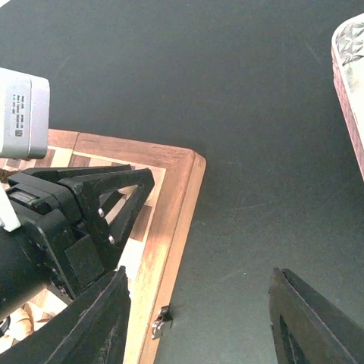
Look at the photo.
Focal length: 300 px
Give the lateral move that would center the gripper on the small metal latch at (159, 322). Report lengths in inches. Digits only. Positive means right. -1
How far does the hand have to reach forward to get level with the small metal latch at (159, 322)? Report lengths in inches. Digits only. 4
